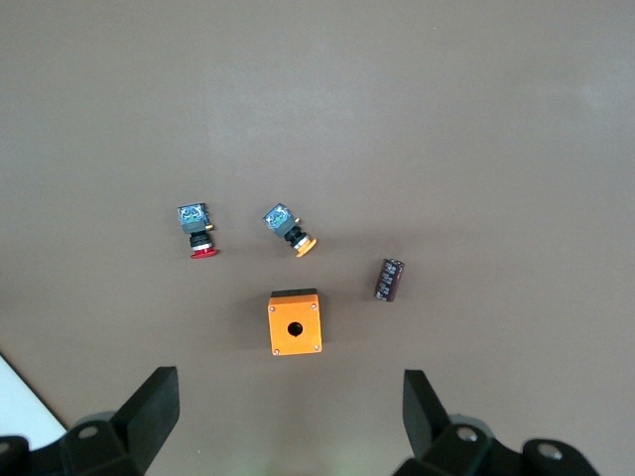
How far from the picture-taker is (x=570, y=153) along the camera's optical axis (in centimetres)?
57.6

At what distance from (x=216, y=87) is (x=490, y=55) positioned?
39.2 cm

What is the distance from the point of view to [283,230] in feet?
1.82

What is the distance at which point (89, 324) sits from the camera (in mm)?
599

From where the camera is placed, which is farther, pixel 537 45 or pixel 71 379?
pixel 71 379

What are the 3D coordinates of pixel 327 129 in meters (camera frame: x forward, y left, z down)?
(0.555, -0.011, -0.159)

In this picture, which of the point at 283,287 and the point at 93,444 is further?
the point at 283,287

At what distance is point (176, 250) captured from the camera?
22.87 inches

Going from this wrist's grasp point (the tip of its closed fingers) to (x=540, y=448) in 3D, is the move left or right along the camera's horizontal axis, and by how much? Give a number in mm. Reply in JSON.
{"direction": "right", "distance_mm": 67}

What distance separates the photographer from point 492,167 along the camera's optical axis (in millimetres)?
575

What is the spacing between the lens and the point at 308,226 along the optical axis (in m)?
0.58

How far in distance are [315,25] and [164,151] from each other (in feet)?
0.91

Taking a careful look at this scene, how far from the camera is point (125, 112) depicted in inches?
21.20

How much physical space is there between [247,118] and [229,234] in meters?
0.17

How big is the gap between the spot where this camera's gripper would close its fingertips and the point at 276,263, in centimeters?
43.2

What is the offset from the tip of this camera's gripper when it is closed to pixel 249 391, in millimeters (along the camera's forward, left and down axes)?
(470, 106, 192)

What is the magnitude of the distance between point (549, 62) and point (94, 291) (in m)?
0.76

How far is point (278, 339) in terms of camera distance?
1.803 ft

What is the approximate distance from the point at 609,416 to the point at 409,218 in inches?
20.34

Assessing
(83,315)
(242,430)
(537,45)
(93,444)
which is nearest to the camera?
(93,444)

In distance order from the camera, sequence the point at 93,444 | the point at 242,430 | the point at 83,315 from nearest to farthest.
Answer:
the point at 93,444 → the point at 83,315 → the point at 242,430

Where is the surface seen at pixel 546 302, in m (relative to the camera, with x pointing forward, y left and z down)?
(0.623, -0.370, 0.104)

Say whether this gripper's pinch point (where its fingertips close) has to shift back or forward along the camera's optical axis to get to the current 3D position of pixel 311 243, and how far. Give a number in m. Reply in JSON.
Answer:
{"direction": "forward", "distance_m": 0.395}

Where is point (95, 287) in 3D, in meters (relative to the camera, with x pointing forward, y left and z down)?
(0.587, 0.346, 0.073)

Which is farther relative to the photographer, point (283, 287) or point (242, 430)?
point (242, 430)

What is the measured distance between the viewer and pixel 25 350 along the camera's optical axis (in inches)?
23.75

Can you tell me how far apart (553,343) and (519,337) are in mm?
61
